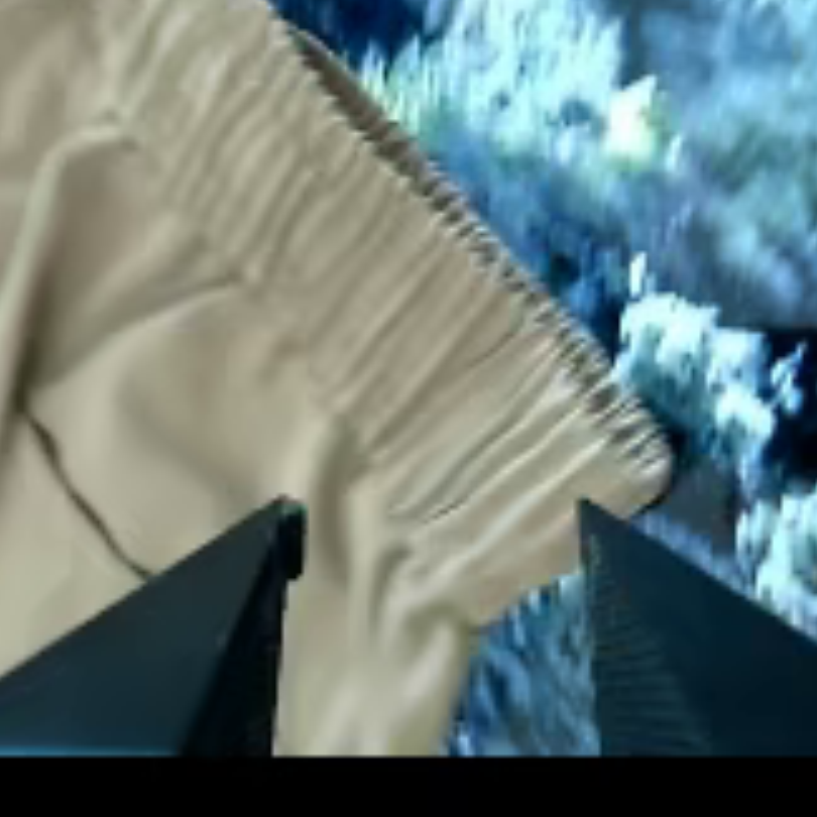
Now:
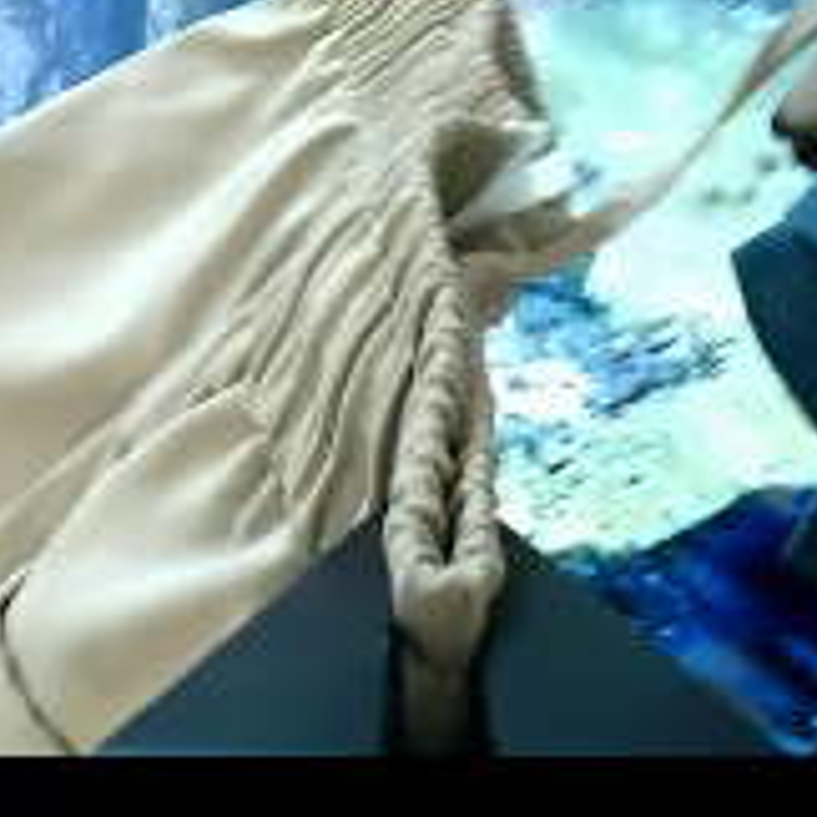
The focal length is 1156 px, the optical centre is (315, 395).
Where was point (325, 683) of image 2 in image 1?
on the gripper
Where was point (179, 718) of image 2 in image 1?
on the gripper
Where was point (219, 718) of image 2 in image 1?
on the gripper
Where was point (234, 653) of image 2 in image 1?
on the gripper
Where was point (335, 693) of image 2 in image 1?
on the gripper
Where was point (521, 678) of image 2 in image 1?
on the gripper
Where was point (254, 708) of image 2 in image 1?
on the gripper
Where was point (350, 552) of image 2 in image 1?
on the gripper
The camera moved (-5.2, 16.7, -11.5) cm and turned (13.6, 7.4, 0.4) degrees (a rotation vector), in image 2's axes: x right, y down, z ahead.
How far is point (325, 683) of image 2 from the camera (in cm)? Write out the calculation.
In image 1: it moves with the camera, so can't triangulate
Estimated depth ≈ 10.8 cm
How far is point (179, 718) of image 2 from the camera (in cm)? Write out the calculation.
In image 1: it moves with the camera, so can't triangulate
Estimated depth ≈ 10.2 cm
